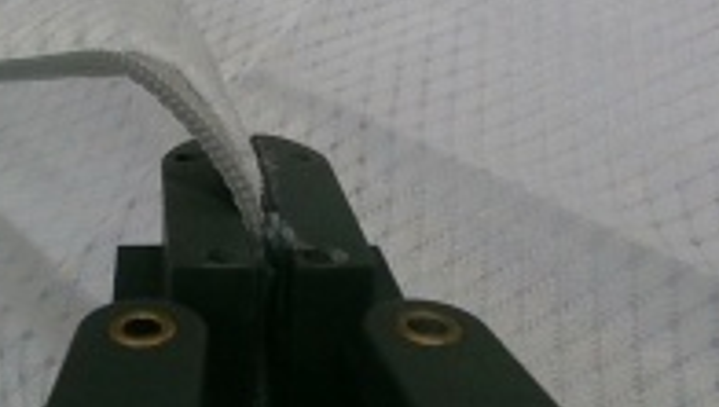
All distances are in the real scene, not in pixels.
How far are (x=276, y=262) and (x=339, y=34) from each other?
11.7 cm

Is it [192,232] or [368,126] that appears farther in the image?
[368,126]

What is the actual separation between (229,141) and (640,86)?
0.12 m

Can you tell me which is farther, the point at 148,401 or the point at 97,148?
the point at 97,148

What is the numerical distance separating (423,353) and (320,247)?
17 mm

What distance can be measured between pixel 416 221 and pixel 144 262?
7.9 centimetres

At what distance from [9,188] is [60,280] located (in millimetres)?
29

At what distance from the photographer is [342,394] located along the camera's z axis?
82 millimetres

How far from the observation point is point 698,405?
145 millimetres

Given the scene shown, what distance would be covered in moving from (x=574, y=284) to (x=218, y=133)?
0.09 metres

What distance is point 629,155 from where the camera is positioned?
17.4 centimetres

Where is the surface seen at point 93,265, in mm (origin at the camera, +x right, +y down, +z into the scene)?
(-51, 12, 147)

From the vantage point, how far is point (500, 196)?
0.548 feet

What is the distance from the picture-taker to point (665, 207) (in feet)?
0.55

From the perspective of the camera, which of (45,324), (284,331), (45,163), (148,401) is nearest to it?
(148,401)

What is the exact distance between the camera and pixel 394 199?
0.17 m

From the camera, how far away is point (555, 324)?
5.97 inches

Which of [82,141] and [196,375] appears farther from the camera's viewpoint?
[82,141]

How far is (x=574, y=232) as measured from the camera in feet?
0.53

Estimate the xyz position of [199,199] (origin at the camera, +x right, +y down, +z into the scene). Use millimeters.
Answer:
(-19, 0, 93)

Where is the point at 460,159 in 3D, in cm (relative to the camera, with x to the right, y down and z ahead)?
(2.0, -0.9, 17.2)

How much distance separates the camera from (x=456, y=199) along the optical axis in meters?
0.17

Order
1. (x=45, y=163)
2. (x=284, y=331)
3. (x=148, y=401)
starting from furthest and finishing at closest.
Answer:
(x=45, y=163) > (x=284, y=331) > (x=148, y=401)
